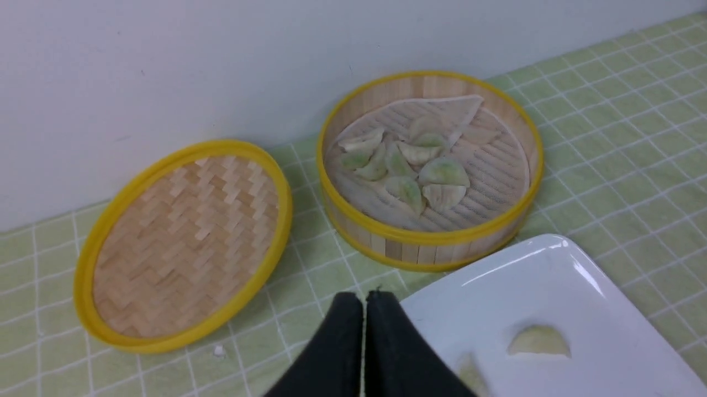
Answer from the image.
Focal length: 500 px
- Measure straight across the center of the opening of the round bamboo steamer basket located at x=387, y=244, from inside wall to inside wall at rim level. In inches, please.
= 9.9
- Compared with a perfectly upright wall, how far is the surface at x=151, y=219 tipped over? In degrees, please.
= 79
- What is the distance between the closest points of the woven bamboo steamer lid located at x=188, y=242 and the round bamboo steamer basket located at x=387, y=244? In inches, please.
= 1.4
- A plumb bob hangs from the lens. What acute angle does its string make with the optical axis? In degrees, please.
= 37
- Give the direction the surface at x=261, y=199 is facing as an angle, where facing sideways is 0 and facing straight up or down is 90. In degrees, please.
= 59
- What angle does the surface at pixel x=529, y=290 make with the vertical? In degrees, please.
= 86
